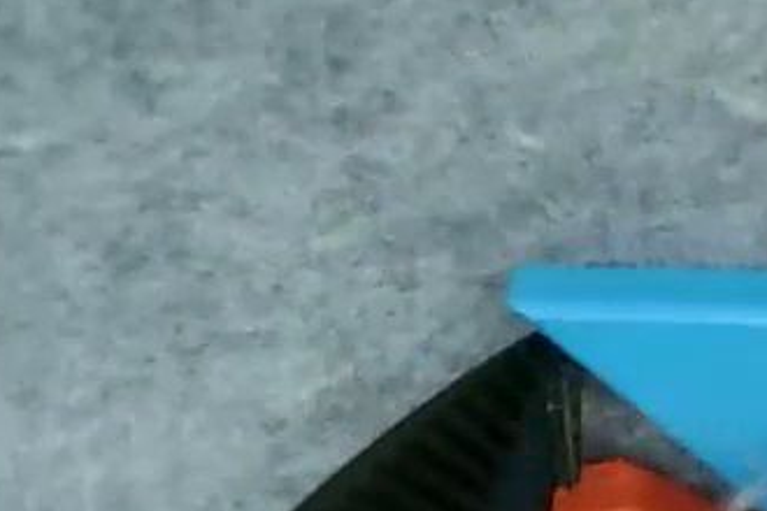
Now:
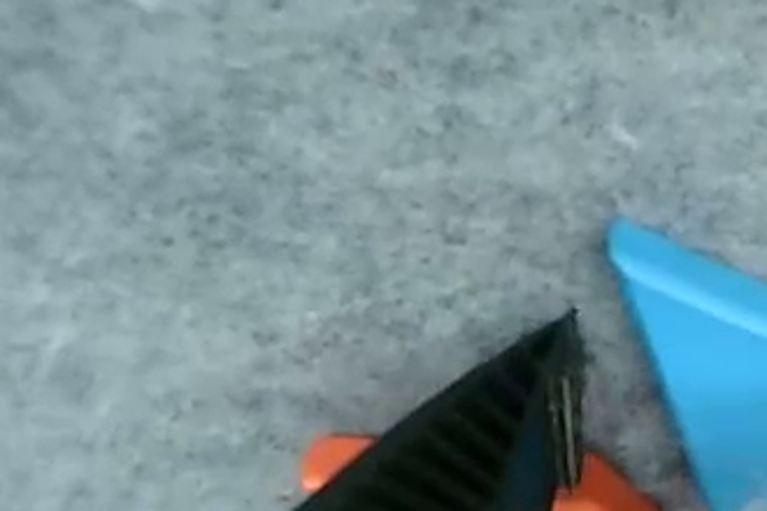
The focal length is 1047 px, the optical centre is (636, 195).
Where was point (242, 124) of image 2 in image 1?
[169, 231]
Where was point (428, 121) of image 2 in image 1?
[336, 179]
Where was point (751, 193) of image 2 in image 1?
[674, 158]
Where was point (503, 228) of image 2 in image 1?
[450, 262]
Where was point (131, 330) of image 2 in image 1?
[150, 451]
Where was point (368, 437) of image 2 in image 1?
hidden
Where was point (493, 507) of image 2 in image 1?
on the gripper
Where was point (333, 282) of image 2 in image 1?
[312, 357]
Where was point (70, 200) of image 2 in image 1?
[48, 346]
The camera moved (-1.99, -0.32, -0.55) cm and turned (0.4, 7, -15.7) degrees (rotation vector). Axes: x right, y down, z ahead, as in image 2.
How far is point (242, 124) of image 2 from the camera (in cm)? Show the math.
Match in image 1: (169, 231)
Lens distortion: small
Without the rotation = (169, 231) rotated by (-0.4, -7, 15.7) degrees = (15, 87)
Disparity in x = 15 - 242 = -227 px
Pixels from centre = 15 - 636 = -621 px
Depth = (focal length × move right - pixels from centre × move ahead) / disparity = (1047 × (-1.99) - (-621) × (-0.55)) / (-227) = (-2083.53 - 341.55) / (-227) = -2425.08 / (-227) = 10.7 cm
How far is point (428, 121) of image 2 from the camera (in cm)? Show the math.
Match in image 1: (336, 179)
Lens distortion: small
Without the rotation = (336, 179) rotated by (-0.4, -7, 15.7) degrees = (209, 84)
Disparity in x = 209 - 428 = -219 px
Pixels from centre = 209 - 636 = -427 px
Depth = (focal length × move right - pixels from centre × move ahead) / disparity = (1047 × (-1.99) - (-427) × (-0.55)) / (-219) = (-2083.53 - 234.85) / (-219) = -2318.38 / (-219) = 10.6 cm
